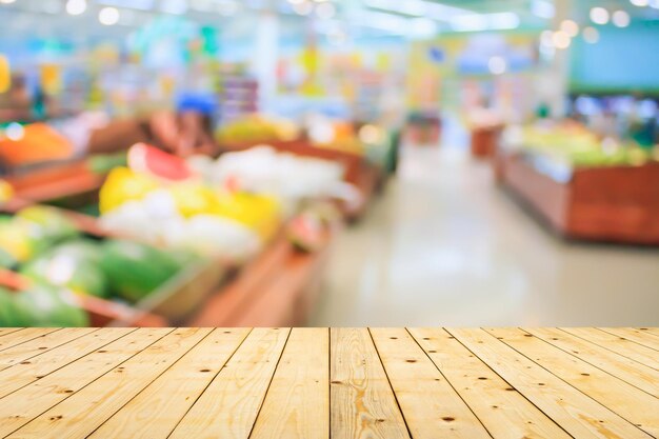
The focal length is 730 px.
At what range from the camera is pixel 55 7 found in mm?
2693

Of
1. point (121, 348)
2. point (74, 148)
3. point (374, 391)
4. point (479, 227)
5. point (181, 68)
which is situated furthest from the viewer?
point (479, 227)

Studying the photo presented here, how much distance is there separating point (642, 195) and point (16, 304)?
14.3ft

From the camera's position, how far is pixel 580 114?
530 centimetres

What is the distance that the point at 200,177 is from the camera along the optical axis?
3184 millimetres

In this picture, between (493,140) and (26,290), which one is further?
(493,140)

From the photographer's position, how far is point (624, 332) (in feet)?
9.77

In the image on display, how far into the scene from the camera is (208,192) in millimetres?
2840

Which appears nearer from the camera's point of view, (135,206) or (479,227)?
(135,206)

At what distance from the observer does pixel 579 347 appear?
2627 millimetres

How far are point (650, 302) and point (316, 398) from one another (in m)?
2.28

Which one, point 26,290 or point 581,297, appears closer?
point 26,290

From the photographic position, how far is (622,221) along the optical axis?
499cm

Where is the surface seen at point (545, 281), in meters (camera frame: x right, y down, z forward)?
(1.14, 0.33, 3.85)

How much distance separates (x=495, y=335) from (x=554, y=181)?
11.5ft

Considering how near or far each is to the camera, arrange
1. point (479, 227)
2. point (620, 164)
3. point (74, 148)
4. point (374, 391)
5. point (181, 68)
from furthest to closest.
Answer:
point (620, 164)
point (479, 227)
point (181, 68)
point (74, 148)
point (374, 391)

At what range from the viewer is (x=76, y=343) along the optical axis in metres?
2.37

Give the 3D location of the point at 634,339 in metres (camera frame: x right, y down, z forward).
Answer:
(1.18, 0.46, 2.81)

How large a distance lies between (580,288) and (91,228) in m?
2.47

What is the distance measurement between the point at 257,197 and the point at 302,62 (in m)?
1.09

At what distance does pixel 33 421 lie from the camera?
5.50 ft

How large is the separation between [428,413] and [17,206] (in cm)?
144

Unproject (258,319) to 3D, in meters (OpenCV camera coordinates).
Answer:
(-0.25, 0.35, 2.53)
